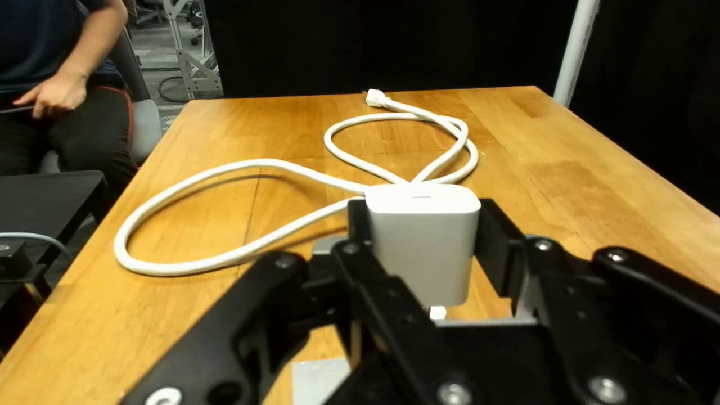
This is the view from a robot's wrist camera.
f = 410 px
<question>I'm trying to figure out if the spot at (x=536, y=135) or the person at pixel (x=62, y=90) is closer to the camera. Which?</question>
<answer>the spot at (x=536, y=135)</answer>
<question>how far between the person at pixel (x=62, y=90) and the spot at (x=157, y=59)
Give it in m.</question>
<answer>3.429 metres</answer>
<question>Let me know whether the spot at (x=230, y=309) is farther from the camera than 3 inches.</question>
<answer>yes</answer>
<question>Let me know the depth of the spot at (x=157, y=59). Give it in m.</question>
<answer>4.050 metres</answer>
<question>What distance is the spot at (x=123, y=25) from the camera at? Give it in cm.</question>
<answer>123.4 centimetres</answer>
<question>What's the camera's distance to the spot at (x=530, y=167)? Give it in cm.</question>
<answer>48.5 centimetres</answer>
